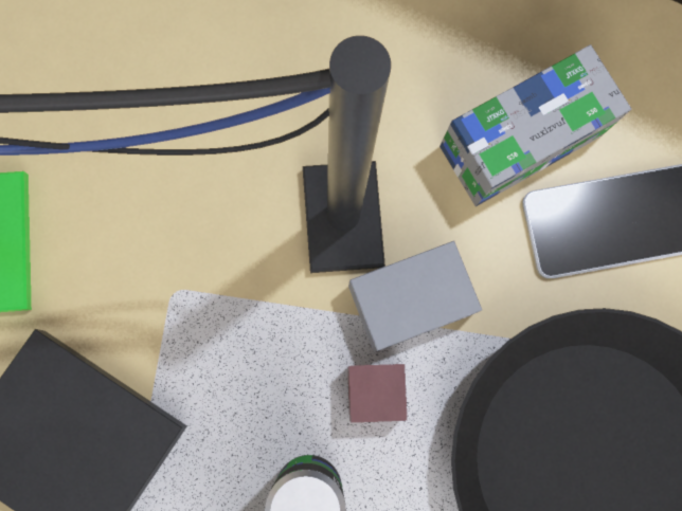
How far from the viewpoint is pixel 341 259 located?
70.4cm

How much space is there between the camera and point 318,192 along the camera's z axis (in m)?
0.712

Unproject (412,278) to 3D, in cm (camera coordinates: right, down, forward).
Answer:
(5.6, 1.8, 67.2)

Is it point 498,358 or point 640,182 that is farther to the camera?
point 640,182

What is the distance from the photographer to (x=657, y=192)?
0.725 metres

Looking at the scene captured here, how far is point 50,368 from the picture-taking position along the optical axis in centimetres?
67.4

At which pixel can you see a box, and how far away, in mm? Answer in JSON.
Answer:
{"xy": [65, 444], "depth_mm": 666}

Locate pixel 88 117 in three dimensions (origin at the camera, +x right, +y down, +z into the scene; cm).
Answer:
(-21.5, -11.7, 73.4)

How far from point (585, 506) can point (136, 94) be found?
497 millimetres

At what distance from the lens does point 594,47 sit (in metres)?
0.752

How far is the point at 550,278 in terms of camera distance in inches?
28.19

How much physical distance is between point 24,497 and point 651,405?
0.501 m

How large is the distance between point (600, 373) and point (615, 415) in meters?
0.035

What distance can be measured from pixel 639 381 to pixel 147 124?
1.522 ft

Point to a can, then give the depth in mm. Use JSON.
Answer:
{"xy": [306, 505], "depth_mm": 559}

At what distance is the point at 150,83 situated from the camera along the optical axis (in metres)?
0.739

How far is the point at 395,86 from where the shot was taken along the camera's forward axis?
2.438 feet
